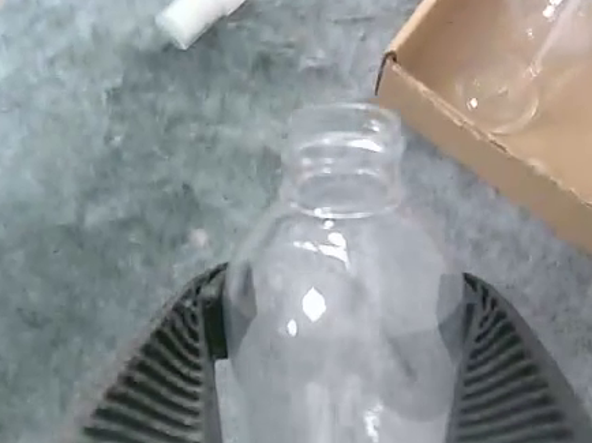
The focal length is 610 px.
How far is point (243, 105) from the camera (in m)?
0.28
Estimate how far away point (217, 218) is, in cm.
26.8
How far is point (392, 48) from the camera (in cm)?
24.0
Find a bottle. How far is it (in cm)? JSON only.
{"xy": [304, 314], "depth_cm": 11.3}
